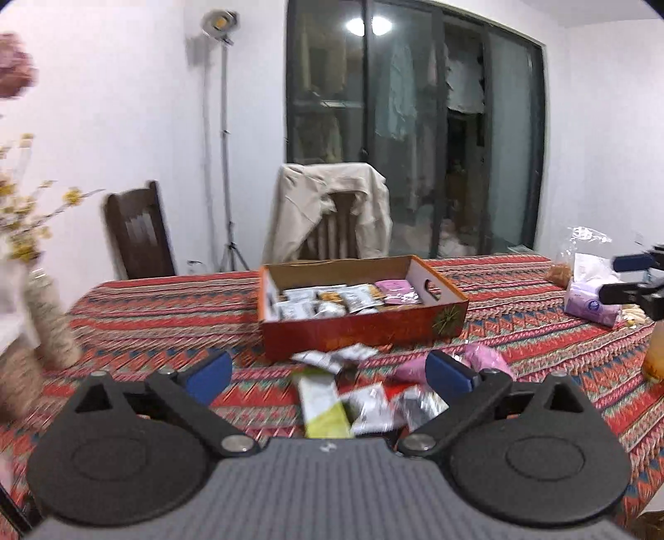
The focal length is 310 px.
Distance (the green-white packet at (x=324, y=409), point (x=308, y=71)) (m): 2.15
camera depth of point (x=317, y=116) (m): 1.96
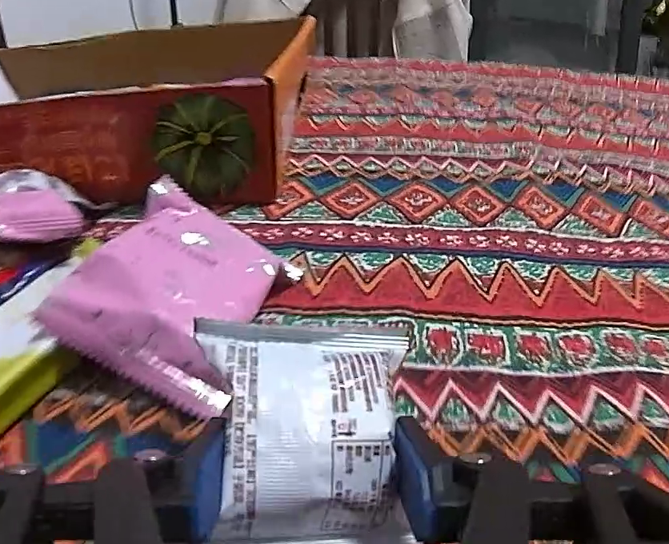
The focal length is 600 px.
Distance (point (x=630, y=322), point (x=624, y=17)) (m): 2.02
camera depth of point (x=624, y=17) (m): 1.78
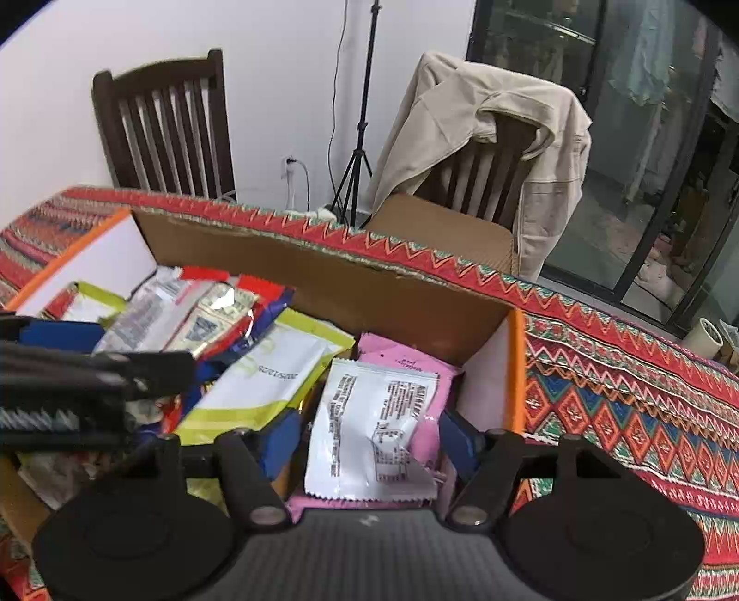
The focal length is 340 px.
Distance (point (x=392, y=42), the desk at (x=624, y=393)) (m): 1.50
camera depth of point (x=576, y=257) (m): 1.64
